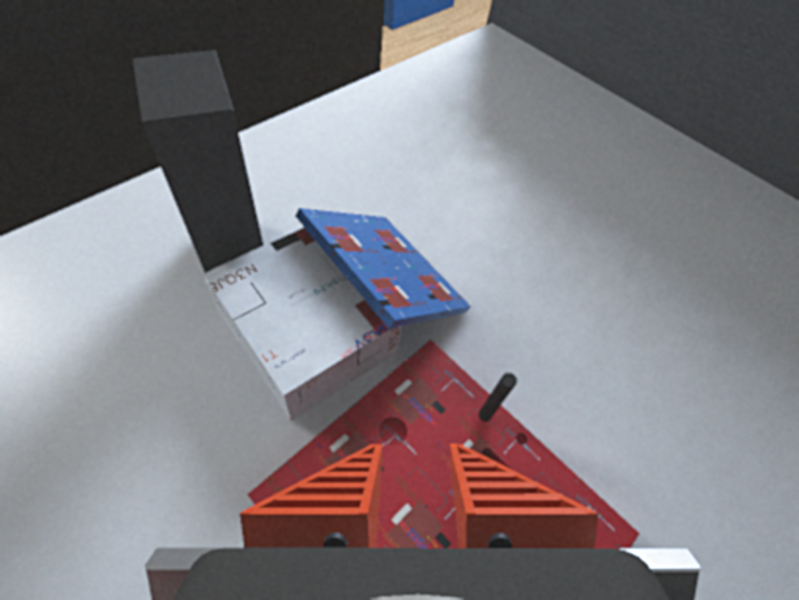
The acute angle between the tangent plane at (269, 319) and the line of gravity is 90°.
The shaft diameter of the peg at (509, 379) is 11 mm.
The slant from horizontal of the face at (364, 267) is 34°.
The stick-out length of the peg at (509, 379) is 66 mm.
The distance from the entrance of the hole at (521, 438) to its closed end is 5 mm.
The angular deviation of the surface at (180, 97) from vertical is 90°.
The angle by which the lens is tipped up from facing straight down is 34°.
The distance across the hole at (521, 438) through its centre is 9 mm.
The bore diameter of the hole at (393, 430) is 21 mm.
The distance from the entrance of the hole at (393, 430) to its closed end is 6 mm.
